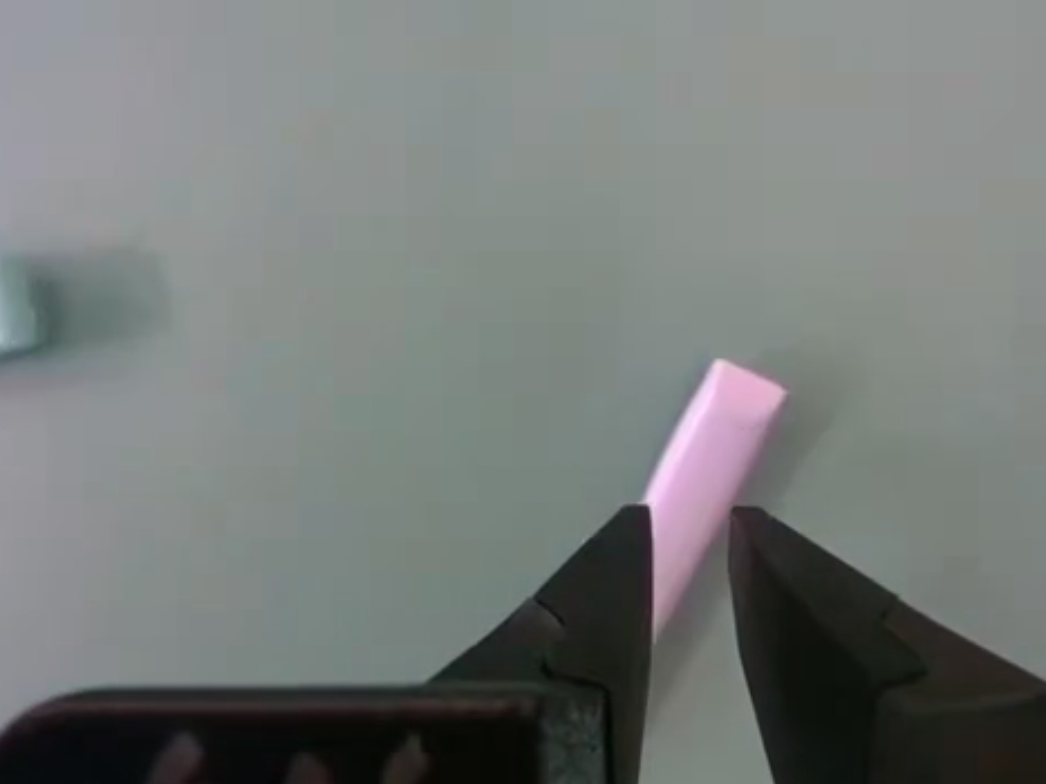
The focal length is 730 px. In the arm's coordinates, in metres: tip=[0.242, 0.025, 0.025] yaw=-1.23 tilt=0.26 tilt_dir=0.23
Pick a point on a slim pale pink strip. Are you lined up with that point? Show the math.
Slim pale pink strip: pixel (722, 426)
Where the gripper would land: (675, 495)
Gap right in the picture ~ 0.009 m
Gap up in the picture ~ 0.013 m
Picture right, in the arm's axes = (cos(yaw), sin(yaw)) = (cos(-1.23), sin(-1.23)) = (0.334, -0.942)
Picture up, in the arm's axes = (-sin(yaw), cos(yaw)) = (0.942, 0.334)
Move = gap right * picture right + gap up * picture up = 0.009 * (0.334, -0.942) + 0.013 * (0.942, 0.334) = (0.015, -0.004) m
New position = tip + move = (0.242, 0.025) + (0.015, -0.004) = (0.257, 0.021) m
Distance to move = sqrt(0.015**2 + (-0.004)**2) = 0.016 m
Lined up (within 0.02 m)? 0.016 < 0.02, so yes
